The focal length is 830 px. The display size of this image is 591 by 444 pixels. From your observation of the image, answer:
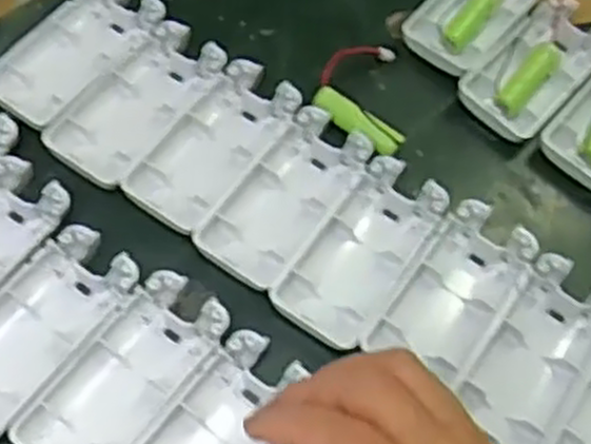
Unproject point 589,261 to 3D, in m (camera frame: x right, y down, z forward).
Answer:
(0.146, 0.019, 0.405)

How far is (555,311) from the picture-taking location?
0.381 meters

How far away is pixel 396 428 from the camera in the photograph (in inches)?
10.87

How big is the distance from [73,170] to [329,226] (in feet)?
0.407

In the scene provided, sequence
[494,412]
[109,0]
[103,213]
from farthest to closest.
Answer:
1. [109,0]
2. [103,213]
3. [494,412]

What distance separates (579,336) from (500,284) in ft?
0.140

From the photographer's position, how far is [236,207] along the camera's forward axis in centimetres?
40.2

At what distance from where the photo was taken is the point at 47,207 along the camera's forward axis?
388mm

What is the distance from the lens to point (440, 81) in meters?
0.429

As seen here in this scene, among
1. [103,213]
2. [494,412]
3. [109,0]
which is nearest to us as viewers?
[494,412]

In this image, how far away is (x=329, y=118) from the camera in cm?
41.1

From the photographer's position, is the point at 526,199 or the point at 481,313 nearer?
the point at 481,313

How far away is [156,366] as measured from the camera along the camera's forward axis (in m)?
0.365

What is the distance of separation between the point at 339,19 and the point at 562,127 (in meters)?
0.132

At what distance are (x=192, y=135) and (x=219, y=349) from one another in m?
0.114

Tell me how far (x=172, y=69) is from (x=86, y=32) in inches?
2.08

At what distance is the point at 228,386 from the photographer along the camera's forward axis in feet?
1.185

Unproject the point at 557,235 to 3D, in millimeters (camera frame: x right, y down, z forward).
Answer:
(130, 7, 406)

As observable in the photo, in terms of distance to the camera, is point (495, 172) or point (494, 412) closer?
point (494, 412)

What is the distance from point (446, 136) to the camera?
0.423 m

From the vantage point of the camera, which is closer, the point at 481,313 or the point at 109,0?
the point at 481,313

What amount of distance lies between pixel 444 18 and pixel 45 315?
25.0cm

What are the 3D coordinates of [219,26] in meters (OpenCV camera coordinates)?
(-0.041, -0.105, 0.446)
